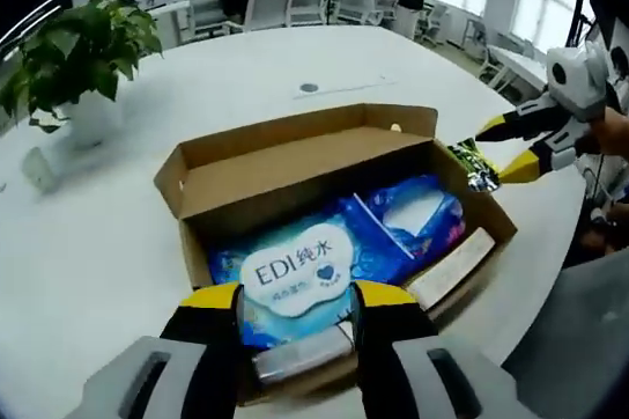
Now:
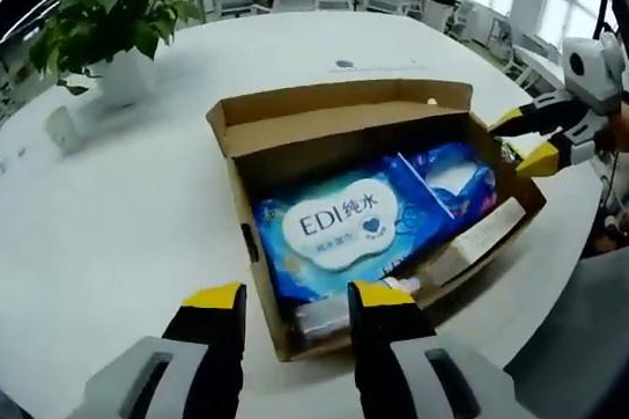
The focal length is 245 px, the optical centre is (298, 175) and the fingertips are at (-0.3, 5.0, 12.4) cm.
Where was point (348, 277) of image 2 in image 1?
[306, 321]
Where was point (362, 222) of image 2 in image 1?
[316, 270]
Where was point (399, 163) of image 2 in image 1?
[355, 206]
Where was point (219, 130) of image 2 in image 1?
[171, 188]
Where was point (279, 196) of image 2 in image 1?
[235, 246]
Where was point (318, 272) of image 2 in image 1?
[275, 319]
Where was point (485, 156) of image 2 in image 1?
[452, 185]
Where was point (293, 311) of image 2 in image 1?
[252, 359]
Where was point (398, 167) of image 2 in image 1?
[353, 209]
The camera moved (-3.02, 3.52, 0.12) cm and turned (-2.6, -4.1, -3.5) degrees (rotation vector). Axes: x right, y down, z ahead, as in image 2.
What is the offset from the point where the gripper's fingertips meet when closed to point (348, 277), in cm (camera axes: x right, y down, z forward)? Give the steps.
Match in image 1: (306, 321)
Lens distortion: too large to triangulate
Depth by eye ≈ 18.9 cm
Right of the camera ≈ 4.2 cm
Down from the camera ≈ 8.4 cm
From the fingertips = (right, down, depth) − fingertips = (4.2, 8.4, 18.9) − (-0.3, 5.0, 12.4) = (4.5, 3.4, 6.5) cm
Would the fingertips close on that exact spot? no
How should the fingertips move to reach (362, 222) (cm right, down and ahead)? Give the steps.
Match in image 1: (316, 270)
Lens distortion: too large to triangulate
Depth by eye ≈ 21.1 cm
Right of the camera ≈ 5.7 cm
Down from the camera ≈ 4.2 cm
From the fingertips = (right, down, depth) − fingertips = (5.7, 4.2, 21.1) − (-0.3, 5.0, 12.4) = (6.0, -0.8, 8.7) cm
Would the fingertips close on that exact spot? no
